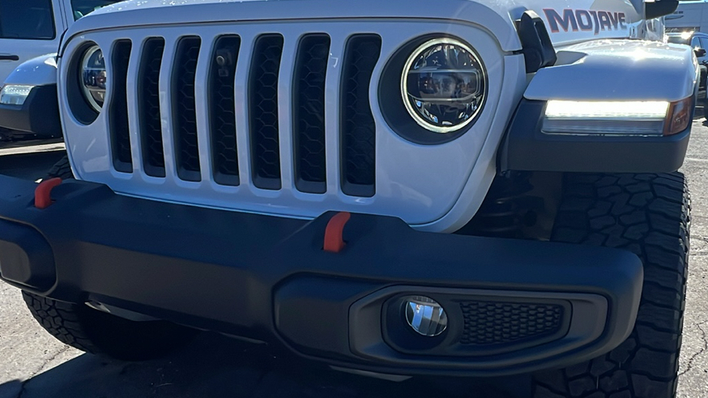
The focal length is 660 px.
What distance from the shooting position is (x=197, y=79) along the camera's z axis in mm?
1766

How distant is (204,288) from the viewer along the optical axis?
1.57m

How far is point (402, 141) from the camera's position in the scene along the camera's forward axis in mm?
1560

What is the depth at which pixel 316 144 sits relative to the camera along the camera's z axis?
1.72 metres

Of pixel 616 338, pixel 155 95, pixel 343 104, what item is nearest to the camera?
pixel 616 338

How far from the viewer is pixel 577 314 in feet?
4.34

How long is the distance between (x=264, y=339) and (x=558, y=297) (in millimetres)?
676

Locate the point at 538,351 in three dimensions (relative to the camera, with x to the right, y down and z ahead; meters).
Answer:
(0.39, 0.32, 1.38)

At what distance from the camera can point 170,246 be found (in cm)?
160

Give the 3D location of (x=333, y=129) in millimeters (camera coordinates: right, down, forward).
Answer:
(-48, -169, 1611)

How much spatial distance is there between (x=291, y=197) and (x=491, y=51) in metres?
0.62

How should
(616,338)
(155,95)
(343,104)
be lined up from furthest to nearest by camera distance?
(155,95)
(343,104)
(616,338)

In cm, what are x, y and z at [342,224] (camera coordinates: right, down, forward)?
(-2, 6, 146)

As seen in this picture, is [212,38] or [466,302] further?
[212,38]

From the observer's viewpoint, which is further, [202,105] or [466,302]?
[202,105]

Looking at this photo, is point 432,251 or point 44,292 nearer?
point 432,251

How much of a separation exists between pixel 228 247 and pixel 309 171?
0.32 metres

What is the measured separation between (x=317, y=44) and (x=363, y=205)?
1.41 ft

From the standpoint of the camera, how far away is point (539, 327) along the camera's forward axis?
1.39m

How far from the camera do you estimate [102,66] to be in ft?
6.88

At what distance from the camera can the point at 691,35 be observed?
14.3 metres

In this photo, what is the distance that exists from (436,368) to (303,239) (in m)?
0.40

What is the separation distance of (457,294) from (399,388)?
1239 mm
